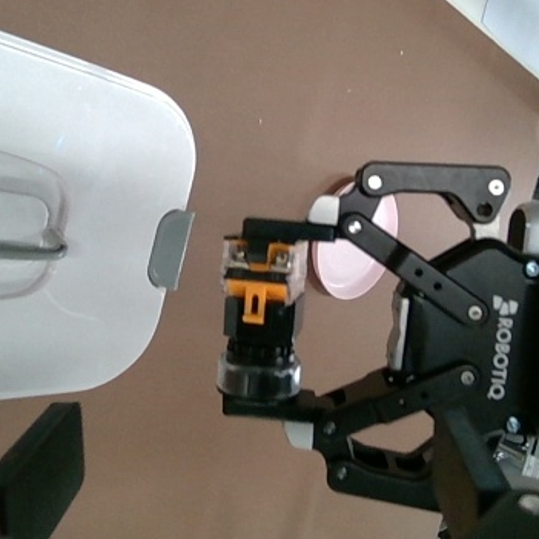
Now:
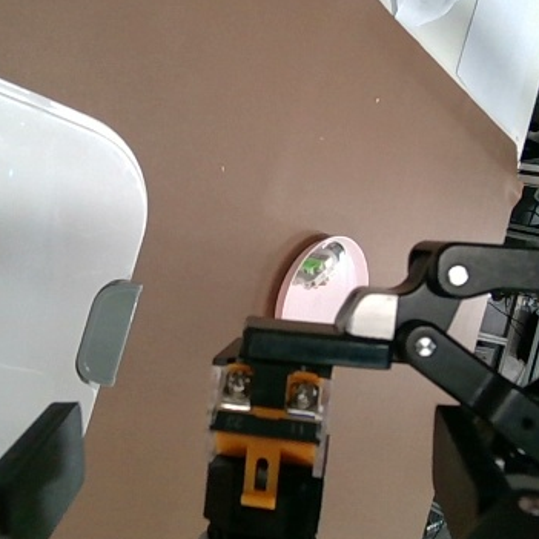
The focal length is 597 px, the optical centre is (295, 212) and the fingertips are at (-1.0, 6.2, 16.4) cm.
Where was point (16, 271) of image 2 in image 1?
[101, 202]
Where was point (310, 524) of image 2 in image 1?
[287, 336]
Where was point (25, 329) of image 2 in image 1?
[110, 244]
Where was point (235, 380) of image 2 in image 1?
[238, 249]
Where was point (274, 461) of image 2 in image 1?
[262, 296]
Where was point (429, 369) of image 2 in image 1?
[359, 241]
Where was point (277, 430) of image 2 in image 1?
[263, 277]
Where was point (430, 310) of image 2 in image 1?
[360, 205]
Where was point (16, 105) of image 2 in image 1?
[92, 78]
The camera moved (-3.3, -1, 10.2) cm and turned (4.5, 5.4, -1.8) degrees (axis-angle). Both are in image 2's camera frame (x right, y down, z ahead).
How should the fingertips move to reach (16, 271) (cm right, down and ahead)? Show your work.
Match in image 1: (101, 202)
Lens distortion: small
Corrected for the turn = (101, 202) rotated by (-4.5, -5.4, 1.8) degrees = (36, 242)
Disparity in y = 242 − 271 = -29 px
Pixels from centre = 242 − 212 = 30 px
Depth = (focal length × move down − pixels from centre × move ahead) / disparity = (597 × (-1) − 30 × 10.2) / (-29) = (-597 − 306) / (-29) = -903 / (-29) = 31.1 cm
Right of the camera = (x − centre x) × depth / focal length = (16 − 295) × 31.1 / 597 = -14.5 cm
Down from the camera = (y − centre y) × depth / focal length = (271 − 212) × 31.1 / 597 = 3.1 cm
From the fingertips = (right, down, depth) − fingertips = (-14.5, 3.1, 31.1) − (-1.0, 6.2, 16.4) = (-13.5, -3.1, 14.7) cm
Between the fingers? no
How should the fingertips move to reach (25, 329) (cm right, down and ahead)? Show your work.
Match in image 1: (110, 244)
Lens distortion: small
Corrected for the turn = (110, 244) rotated by (-4.5, -5.4, 1.8) degrees = (43, 286)
Disparity in y = 286 − 329 = -43 px
Pixels from centre = 286 − 212 = 74 px
Depth = (focal length × move down − pixels from centre × move ahead) / disparity = (597 × (-1) − 74 × 10.2) / (-43) = (-597 − 754.8) / (-43) = -1351.8 / (-43) = 31.4 cm
Right of the camera = (x − centre x) × depth / focal length = (25 − 295) × 31.4 / 597 = -14.2 cm
Down from the camera = (y − centre y) × depth / focal length = (329 − 212) × 31.4 / 597 = 6.2 cm
From the fingertips = (right, down, depth) − fingertips = (-14.2, 6.2, 31.4) − (-1.0, 6.2, 16.4) = (-13.2, 0.0, 15.0) cm
Between the fingers? no
